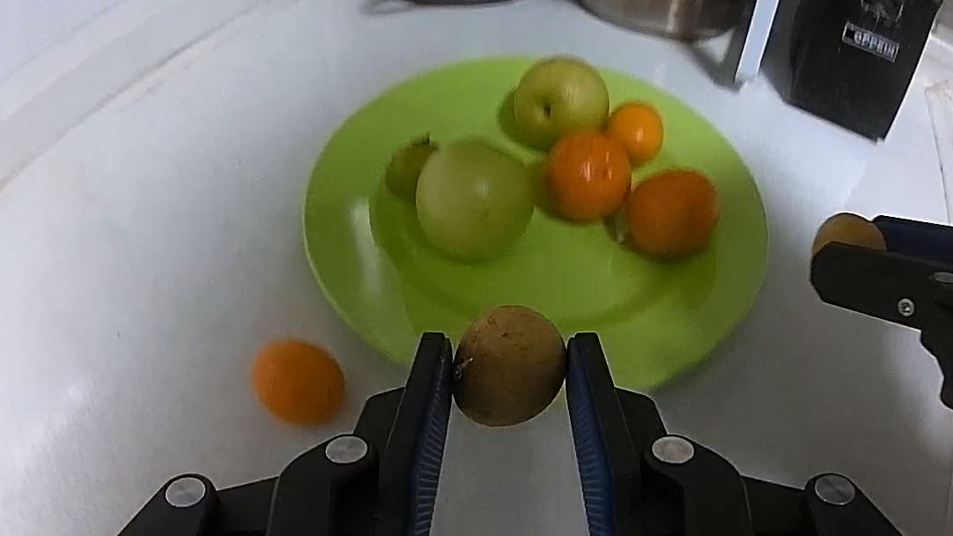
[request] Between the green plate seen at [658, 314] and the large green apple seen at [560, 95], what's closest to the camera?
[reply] It looks like the green plate is nearer.
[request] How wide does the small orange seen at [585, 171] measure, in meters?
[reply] It's about 0.039 m across.
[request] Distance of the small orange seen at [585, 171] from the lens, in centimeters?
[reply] Depth: 23.5 cm.
